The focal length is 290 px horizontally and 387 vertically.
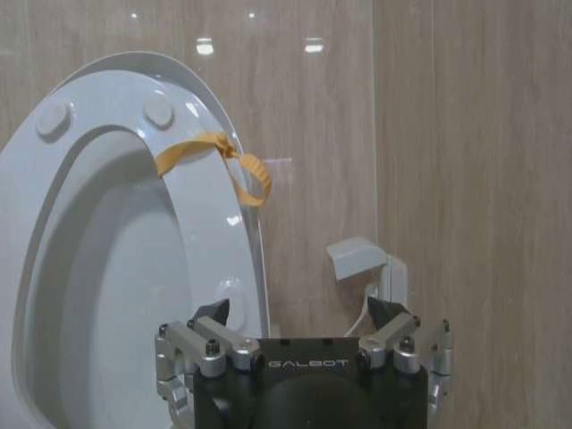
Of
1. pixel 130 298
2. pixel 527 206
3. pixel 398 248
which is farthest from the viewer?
pixel 398 248

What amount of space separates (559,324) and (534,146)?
13.9 centimetres

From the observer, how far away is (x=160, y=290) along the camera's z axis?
0.424m

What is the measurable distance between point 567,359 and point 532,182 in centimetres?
13.6

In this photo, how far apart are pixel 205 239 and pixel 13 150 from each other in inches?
9.94

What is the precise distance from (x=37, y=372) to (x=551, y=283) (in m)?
0.589

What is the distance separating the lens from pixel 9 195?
13.63 inches

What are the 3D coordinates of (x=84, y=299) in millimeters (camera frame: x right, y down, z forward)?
(-292, 87, 409)

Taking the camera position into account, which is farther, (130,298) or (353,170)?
(353,170)

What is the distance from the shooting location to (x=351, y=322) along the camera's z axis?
0.695 metres

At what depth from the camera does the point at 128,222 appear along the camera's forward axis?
42.7 cm

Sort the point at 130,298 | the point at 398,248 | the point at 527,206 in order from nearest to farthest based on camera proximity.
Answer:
the point at 527,206 → the point at 130,298 → the point at 398,248

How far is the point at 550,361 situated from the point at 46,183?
589 mm

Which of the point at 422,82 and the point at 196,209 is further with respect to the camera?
the point at 422,82

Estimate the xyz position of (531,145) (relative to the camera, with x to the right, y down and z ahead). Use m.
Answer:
(0.263, -0.059, 0.306)

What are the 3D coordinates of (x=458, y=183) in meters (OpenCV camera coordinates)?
(0.255, -0.039, 0.426)

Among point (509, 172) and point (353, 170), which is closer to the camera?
point (509, 172)

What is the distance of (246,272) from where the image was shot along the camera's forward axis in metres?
0.336

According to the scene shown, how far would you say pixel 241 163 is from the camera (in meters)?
0.366

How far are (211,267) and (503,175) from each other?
1.182ft

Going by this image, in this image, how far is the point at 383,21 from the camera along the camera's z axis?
65.9 cm

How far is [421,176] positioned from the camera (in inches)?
20.97

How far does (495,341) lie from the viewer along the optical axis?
1.207 feet
